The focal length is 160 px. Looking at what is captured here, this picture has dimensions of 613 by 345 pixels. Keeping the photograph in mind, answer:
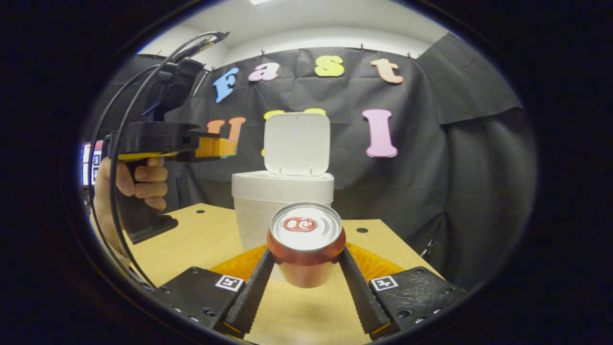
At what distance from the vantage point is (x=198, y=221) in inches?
22.62

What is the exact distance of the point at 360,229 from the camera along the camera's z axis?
24.92 inches

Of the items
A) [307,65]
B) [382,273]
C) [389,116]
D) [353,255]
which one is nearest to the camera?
[382,273]

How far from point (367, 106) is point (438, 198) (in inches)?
28.56

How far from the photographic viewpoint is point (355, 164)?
0.732m

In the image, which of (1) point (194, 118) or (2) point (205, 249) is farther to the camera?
(1) point (194, 118)

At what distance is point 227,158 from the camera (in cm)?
83.0

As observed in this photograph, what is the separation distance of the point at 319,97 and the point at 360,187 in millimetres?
605

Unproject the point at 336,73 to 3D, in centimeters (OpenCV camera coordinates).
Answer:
(18.1, -74.8, 73.5)

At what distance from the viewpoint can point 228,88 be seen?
82.8cm

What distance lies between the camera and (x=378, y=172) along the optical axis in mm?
713

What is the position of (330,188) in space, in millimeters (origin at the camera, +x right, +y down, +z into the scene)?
(38, 20, 258)

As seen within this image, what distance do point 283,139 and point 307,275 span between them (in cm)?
39.1

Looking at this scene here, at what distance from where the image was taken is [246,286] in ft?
0.205

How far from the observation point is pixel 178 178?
0.835 metres

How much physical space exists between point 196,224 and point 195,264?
1.046 feet

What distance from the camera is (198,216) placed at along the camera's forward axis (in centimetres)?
63.3

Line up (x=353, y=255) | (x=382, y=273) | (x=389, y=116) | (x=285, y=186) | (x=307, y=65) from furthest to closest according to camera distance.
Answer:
(x=307, y=65) > (x=389, y=116) > (x=285, y=186) > (x=353, y=255) > (x=382, y=273)

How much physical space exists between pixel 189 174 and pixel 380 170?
1.216 metres

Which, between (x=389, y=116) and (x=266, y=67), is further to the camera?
(x=266, y=67)

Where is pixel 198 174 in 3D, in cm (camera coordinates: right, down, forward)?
(-74.8, -3.1, 84.6)

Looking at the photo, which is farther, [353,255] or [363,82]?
[363,82]

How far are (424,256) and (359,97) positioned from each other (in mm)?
1242
